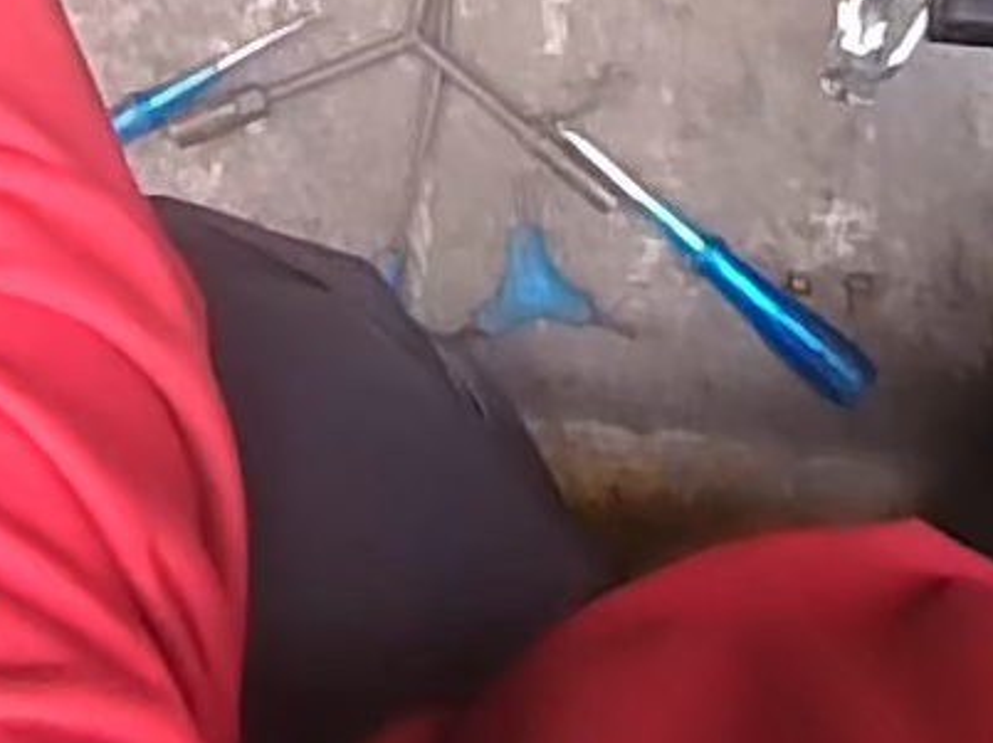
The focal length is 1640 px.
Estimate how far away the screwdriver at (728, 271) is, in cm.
81.3
